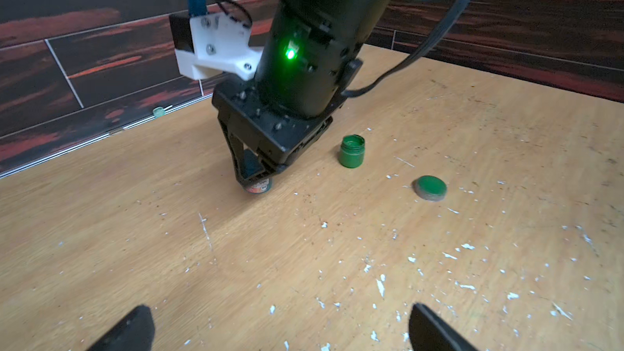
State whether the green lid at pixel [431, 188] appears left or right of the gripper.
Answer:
right
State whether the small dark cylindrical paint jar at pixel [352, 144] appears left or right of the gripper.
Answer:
right
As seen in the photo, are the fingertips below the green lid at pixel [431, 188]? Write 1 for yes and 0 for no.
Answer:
1
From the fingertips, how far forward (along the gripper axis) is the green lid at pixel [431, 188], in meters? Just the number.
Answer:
0.207
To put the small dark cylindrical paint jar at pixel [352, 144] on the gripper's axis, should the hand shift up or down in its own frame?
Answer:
down
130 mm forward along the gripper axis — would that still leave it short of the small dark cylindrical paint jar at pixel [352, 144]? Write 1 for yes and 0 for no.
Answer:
1
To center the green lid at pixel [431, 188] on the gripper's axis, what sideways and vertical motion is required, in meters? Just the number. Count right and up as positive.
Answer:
[0.186, -0.074]
